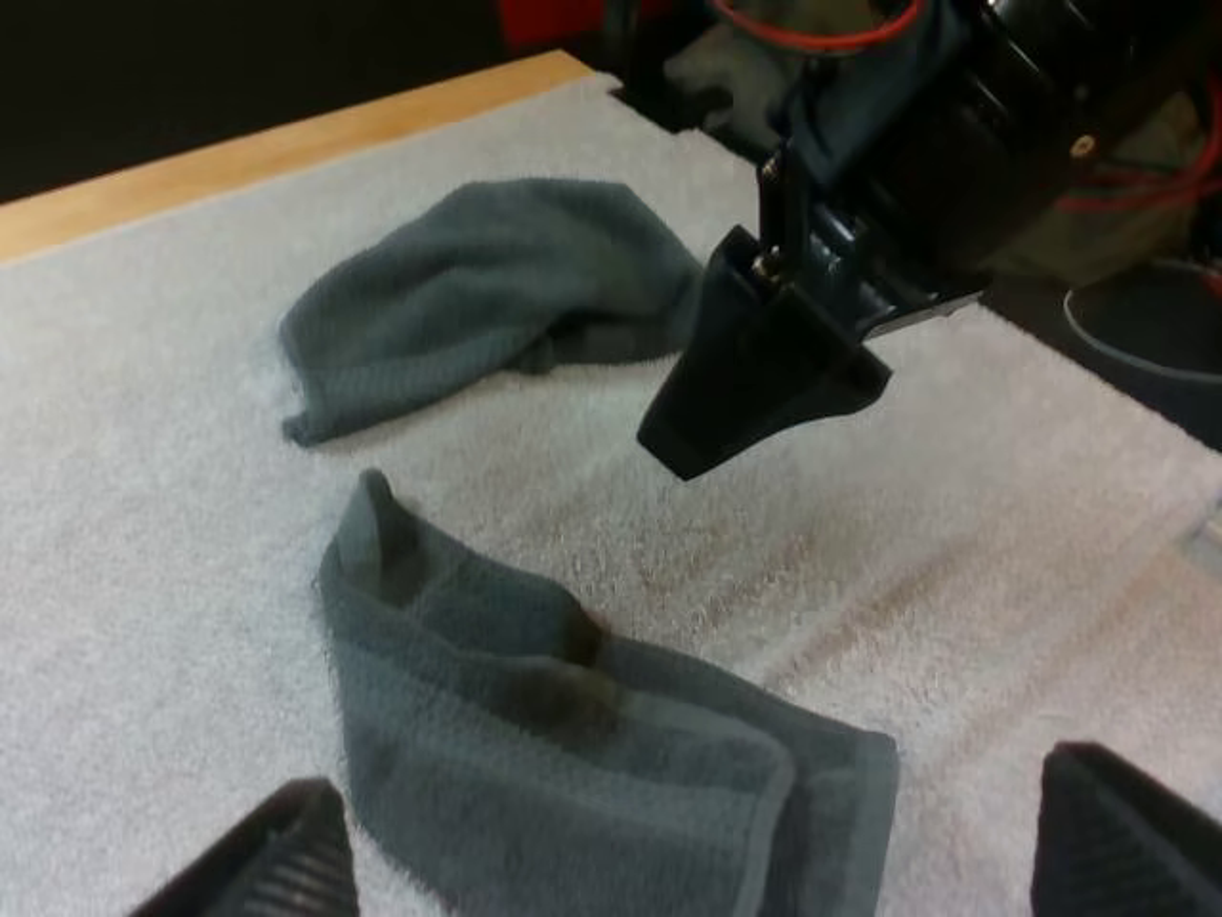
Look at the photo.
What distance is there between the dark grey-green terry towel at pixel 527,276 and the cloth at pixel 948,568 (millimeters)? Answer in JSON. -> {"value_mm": 242}
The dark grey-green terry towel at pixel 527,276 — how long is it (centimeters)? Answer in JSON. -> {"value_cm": 20.5}
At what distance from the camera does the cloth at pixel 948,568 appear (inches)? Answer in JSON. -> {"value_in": 20.2}
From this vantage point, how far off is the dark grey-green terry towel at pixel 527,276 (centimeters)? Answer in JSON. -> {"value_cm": 57.0}
